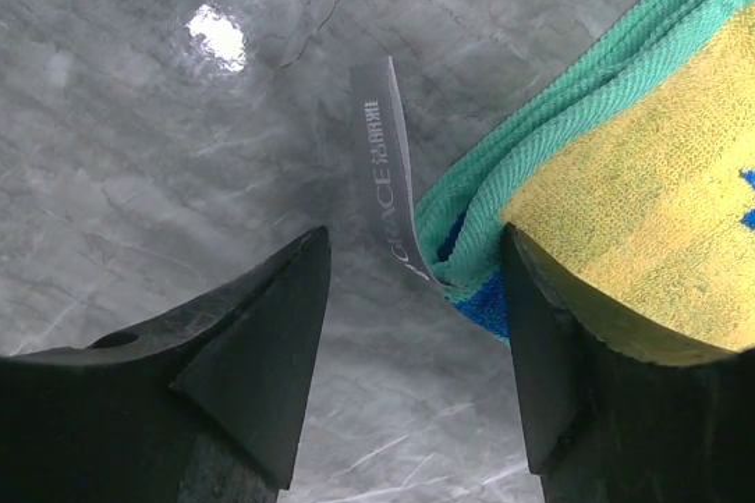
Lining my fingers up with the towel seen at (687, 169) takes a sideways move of 72 mm to the right.
